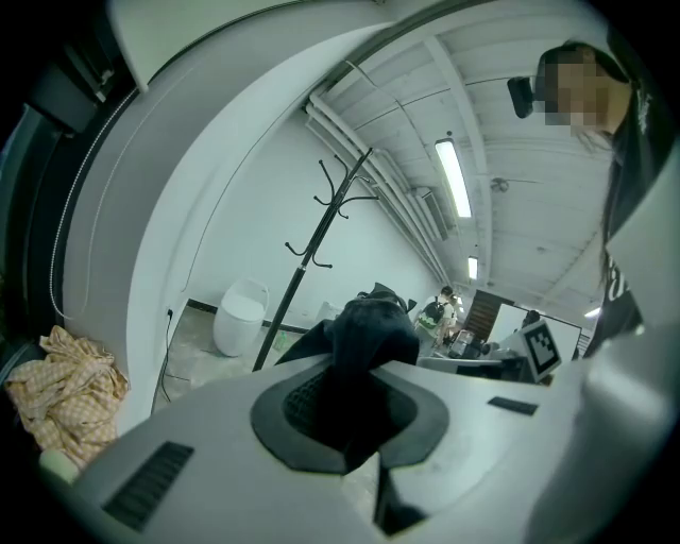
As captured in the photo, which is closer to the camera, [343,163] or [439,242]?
[343,163]

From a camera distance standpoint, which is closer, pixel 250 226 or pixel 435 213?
pixel 250 226

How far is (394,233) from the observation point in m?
3.09

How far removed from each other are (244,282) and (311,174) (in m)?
1.53

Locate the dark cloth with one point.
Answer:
[367,335]

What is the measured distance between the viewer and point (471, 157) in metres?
1.30

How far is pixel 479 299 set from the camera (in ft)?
14.60

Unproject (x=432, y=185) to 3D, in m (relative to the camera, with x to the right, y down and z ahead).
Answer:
(1.391, -1.339, 2.084)

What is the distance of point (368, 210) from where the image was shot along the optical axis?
255.2 centimetres

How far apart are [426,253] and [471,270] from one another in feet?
3.74

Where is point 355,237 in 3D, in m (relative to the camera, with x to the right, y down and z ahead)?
(0.216, -0.568, 2.531)

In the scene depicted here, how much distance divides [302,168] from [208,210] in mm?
1188

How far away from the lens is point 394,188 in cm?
212.3

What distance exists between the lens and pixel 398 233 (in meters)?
3.17

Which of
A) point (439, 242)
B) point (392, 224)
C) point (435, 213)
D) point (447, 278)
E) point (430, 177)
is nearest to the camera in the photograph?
point (430, 177)

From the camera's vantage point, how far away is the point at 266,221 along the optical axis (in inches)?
66.89

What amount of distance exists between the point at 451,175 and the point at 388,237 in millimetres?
1650

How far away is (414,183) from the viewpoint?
7.366 ft
